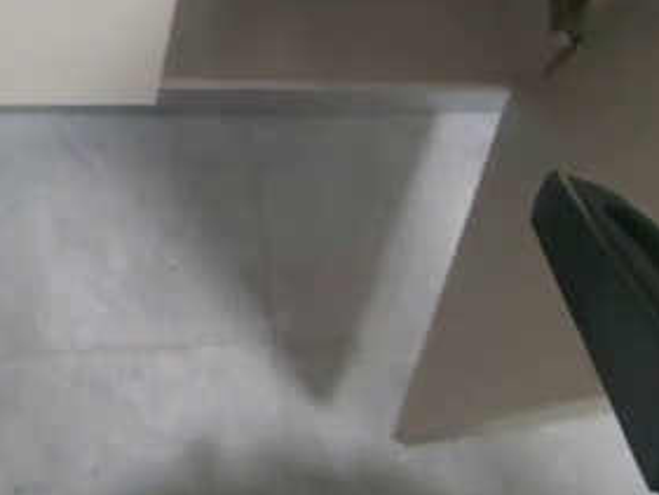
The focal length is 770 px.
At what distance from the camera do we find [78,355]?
729 millimetres

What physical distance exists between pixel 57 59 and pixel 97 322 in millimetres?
267

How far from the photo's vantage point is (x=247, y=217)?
0.825 m

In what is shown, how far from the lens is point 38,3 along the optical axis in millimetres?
537

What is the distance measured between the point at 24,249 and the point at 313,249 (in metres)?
0.303

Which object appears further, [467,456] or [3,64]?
[467,456]

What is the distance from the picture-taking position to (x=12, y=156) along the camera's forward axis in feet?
2.442

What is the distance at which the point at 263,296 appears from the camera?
0.811 meters

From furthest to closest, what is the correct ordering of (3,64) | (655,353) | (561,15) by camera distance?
1. (561,15)
2. (3,64)
3. (655,353)

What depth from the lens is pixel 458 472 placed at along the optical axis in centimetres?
83.0

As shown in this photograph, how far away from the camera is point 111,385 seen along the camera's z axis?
28.83 inches

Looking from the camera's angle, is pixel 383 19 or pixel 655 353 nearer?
pixel 655 353

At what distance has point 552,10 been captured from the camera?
79.3 cm

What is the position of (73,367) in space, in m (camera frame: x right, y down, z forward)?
(-0.247, 0.117, 0.725)

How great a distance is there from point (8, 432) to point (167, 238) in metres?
0.248

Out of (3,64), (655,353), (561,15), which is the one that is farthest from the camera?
(561,15)

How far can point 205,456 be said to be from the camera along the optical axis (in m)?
0.744

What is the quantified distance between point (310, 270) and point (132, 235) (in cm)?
19.4

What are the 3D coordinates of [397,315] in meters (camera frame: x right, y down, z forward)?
(0.071, 0.073, 0.859)

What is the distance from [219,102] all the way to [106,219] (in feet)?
0.559

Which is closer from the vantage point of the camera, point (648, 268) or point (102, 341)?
point (648, 268)

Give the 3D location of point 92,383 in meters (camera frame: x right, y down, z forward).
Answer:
(-0.229, 0.132, 0.727)

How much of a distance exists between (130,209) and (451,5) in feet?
1.356
